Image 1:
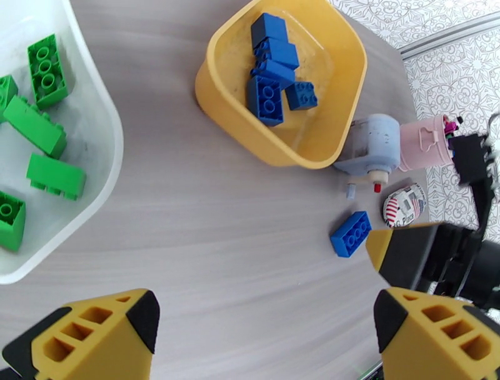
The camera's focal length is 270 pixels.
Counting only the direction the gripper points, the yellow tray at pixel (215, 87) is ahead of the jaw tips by 14.6 centimeters.
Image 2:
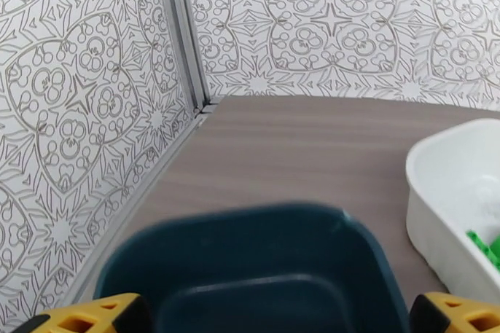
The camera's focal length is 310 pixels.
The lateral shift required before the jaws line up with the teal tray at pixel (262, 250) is 0.7 centimeters to the left.
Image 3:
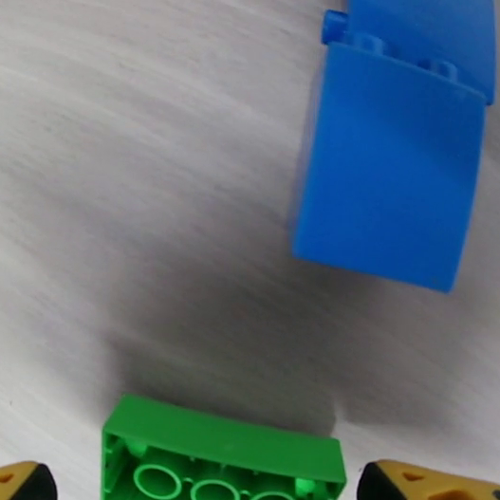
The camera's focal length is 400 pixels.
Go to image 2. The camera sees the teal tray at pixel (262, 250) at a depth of 20.2 centimeters.
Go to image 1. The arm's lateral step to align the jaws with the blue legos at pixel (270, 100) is 1.1 centimeters to the right.
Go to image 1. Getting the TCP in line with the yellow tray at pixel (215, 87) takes 3.4 centimeters to the left and 6.3 centimeters up.
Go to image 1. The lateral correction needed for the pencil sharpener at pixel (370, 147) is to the right.
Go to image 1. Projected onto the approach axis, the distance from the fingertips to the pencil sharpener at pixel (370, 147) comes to 21.5 centimeters.
